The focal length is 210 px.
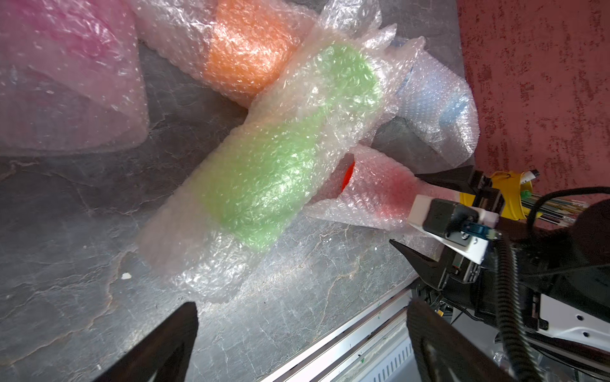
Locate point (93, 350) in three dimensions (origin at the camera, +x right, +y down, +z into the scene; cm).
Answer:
(-17.1, 12.3, 17.4)

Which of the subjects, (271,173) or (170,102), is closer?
(271,173)

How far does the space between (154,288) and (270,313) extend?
0.126 m

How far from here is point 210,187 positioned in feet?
0.524

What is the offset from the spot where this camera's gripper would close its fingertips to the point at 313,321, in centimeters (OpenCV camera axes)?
(1.4, 11.5, 19.2)

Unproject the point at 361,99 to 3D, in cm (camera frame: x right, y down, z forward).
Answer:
(5.1, -7.4, 18.7)

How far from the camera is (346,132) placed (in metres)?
0.198

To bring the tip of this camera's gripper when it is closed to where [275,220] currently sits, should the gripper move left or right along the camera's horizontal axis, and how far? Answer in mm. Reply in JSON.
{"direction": "left", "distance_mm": 23}

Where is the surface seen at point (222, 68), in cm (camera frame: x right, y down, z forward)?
(-6.7, -9.5, 17.9)

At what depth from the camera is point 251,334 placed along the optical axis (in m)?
0.243

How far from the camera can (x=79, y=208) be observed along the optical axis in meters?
0.174

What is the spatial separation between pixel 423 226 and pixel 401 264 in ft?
0.765

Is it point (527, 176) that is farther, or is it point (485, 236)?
point (527, 176)

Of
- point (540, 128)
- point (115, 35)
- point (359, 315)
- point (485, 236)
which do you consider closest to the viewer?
point (115, 35)

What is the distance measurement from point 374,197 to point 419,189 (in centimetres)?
7.9

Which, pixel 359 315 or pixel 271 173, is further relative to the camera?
pixel 359 315

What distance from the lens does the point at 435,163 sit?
0.482 meters

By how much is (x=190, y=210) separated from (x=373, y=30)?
21.3 centimetres

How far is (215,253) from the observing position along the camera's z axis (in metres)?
0.153

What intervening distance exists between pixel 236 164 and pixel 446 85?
366mm

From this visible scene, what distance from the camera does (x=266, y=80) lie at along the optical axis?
0.641 feet

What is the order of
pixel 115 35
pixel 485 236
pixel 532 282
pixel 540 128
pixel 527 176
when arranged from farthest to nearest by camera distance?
pixel 540 128 → pixel 527 176 → pixel 532 282 → pixel 485 236 → pixel 115 35

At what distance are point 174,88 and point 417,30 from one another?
1.685 ft

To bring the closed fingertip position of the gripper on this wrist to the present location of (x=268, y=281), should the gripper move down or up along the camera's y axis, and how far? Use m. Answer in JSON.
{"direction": "down", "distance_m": 0.053}

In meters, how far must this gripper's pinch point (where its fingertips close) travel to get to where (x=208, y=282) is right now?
0.089

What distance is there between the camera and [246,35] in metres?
0.172

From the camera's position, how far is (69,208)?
0.171 m
